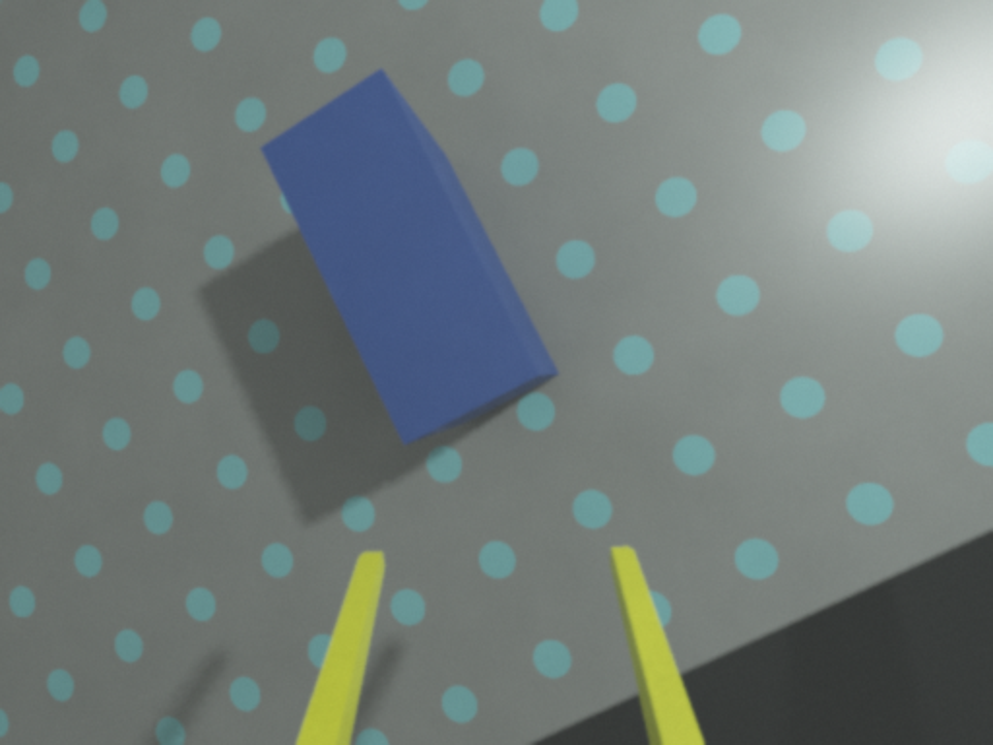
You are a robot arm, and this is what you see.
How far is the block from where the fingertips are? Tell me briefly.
roughly 82 millimeters
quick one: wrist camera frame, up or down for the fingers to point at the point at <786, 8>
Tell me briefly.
Nudge it up.
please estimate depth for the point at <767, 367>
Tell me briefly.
The camera is 197 millimeters from the point at <767, 367>.
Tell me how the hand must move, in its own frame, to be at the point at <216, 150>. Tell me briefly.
117 millimeters left, 60 millimeters up and 168 millimeters forward from the fingertips.
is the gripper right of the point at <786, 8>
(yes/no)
no
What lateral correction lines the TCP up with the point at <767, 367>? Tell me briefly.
For the point at <767, 367>: 95 millimeters right.
